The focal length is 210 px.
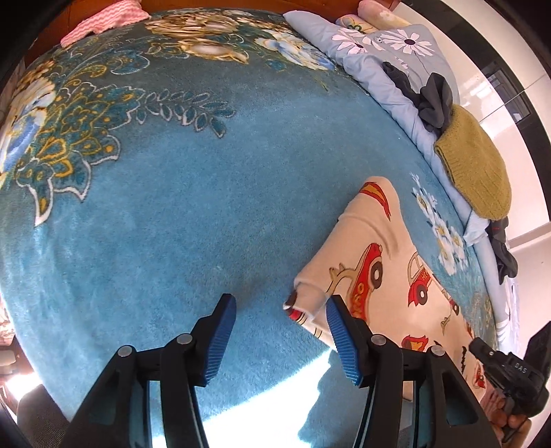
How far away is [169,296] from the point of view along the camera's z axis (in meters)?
0.113

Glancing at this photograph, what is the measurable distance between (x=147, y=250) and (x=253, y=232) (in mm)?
74

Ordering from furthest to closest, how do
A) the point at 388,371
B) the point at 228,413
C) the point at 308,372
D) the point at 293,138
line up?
1. the point at 293,138
2. the point at 308,372
3. the point at 228,413
4. the point at 388,371

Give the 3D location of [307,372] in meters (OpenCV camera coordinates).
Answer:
(0.021, 0.095, 0.132)

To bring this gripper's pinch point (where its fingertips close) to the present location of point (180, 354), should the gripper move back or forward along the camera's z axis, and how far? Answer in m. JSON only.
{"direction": "back", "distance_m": 0.067}

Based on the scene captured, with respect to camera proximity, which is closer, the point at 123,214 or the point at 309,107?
the point at 123,214

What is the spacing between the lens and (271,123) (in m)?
0.196

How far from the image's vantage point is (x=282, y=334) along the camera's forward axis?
13.5 cm

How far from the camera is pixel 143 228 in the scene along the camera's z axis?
0.384ft

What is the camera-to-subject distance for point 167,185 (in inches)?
5.21

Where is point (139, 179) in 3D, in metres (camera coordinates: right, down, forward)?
(-0.100, -0.045, 0.124)

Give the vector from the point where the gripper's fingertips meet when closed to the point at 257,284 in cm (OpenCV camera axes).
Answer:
(-1.4, -0.6, 0.9)

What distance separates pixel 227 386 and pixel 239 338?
0.113 feet

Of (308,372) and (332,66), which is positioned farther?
(332,66)

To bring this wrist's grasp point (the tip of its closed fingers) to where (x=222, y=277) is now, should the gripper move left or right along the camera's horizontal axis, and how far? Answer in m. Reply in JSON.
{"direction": "left", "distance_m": 0.036}

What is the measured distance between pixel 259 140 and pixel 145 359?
187mm

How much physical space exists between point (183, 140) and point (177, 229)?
0.080 meters

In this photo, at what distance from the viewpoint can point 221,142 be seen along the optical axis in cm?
16.2

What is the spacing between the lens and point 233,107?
0.601 feet

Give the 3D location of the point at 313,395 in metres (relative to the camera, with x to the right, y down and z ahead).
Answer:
(0.026, 0.116, 0.128)

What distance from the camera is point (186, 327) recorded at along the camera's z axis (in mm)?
111

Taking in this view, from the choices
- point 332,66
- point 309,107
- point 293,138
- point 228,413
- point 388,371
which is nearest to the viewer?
point 388,371

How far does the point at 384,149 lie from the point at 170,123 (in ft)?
0.995

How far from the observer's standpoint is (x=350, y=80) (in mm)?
354

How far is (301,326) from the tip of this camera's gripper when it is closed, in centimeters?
3.2

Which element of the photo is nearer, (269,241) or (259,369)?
(259,369)

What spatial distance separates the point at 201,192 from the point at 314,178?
0.106m
